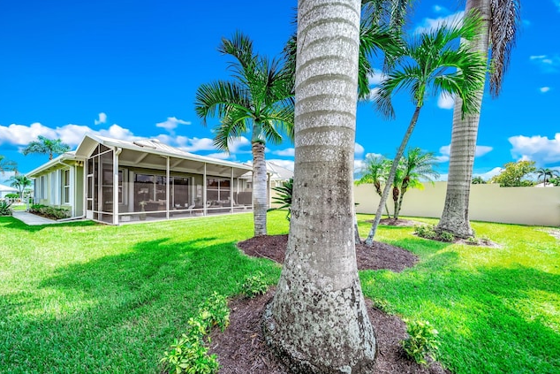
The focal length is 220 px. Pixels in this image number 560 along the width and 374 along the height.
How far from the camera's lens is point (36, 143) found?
2769 centimetres

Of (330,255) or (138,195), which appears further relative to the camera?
(138,195)

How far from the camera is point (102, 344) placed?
2292mm

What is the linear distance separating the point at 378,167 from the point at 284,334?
12.2m

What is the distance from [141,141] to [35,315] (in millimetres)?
12809

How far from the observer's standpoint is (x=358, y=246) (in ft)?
18.3

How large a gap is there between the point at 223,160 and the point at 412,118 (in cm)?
1099

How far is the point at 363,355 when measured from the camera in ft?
5.48

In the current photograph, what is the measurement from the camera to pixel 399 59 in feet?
17.7

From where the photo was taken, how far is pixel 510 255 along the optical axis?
18.8 ft

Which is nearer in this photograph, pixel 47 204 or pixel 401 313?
pixel 401 313

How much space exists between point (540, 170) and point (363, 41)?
137 ft

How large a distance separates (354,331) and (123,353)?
2.24 m

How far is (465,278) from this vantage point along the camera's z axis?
411cm

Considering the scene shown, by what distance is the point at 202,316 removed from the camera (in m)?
2.09

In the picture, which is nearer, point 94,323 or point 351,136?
point 351,136

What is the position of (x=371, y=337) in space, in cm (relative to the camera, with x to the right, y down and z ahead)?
(76, 124, 181)

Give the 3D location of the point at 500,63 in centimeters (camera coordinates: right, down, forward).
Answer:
(789, -443, 777)

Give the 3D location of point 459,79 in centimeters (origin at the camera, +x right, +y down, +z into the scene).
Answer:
(422, -253, 510)

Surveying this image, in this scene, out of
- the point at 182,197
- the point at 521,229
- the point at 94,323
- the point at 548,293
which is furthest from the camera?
the point at 182,197

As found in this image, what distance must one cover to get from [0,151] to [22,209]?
7366mm

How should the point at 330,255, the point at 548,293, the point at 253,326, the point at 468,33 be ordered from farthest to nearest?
the point at 468,33
the point at 548,293
the point at 253,326
the point at 330,255

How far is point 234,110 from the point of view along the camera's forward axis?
20.7ft
